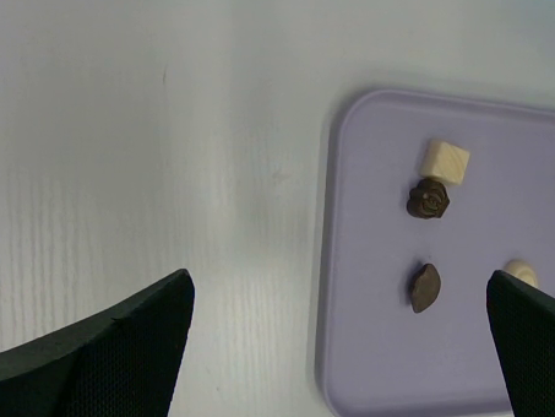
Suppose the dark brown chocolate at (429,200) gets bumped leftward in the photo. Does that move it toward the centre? yes
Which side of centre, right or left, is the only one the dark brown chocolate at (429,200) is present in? right
